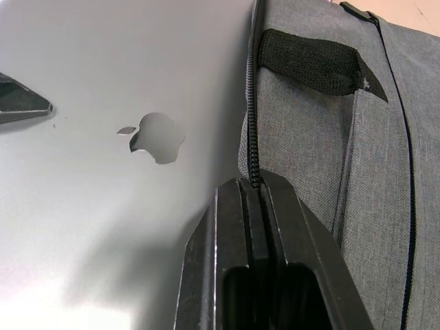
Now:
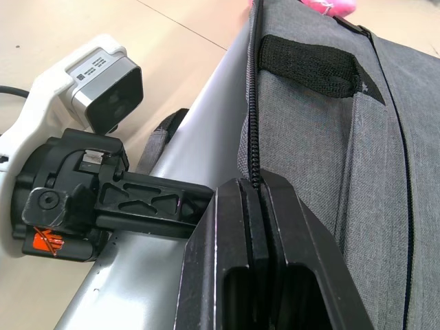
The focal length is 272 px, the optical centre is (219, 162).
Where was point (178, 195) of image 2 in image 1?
moved
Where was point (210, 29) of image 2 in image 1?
out of view
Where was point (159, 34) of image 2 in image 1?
out of view
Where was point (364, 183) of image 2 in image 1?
moved
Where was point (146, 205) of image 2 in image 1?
moved
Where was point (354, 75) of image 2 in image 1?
moved
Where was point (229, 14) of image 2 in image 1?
out of view
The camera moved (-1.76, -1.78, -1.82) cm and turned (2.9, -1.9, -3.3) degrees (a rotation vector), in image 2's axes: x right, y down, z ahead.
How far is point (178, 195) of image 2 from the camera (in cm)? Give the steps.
In image 1: it moved, so can't triangulate
Depth ~ 11.7 cm
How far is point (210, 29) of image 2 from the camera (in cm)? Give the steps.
In image 1: out of view, so can't triangulate
Depth ~ 30.0 cm
